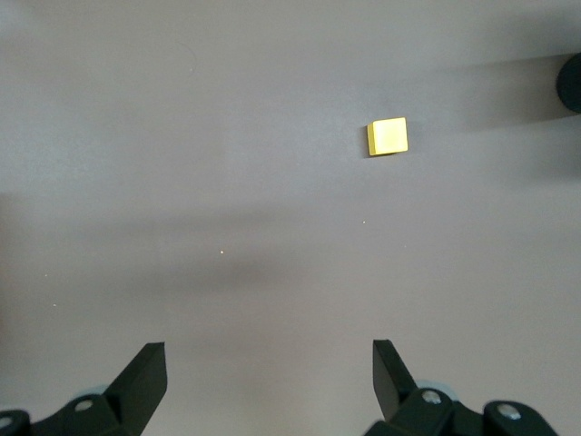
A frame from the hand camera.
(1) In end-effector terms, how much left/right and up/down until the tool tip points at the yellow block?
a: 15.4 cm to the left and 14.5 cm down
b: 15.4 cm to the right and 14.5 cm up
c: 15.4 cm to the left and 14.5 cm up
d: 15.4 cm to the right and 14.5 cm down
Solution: b
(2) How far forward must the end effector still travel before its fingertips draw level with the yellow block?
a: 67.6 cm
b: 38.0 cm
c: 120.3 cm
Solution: b
